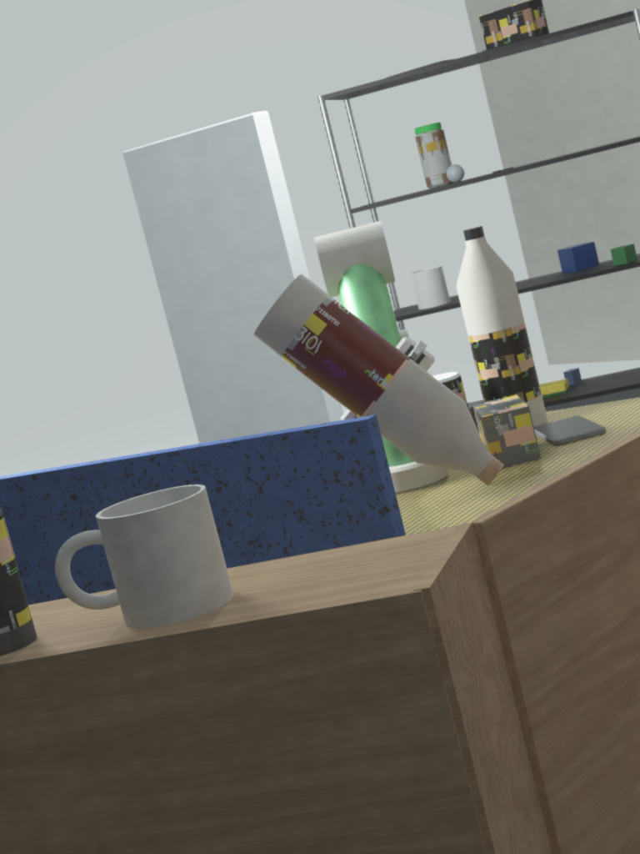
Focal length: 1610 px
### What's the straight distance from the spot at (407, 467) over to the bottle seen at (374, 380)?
0.42 m

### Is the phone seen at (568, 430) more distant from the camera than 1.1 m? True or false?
True

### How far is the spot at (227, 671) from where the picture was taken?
1.04 m

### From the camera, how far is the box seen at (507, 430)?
2.17 m

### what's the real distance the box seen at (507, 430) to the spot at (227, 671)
1.18 m

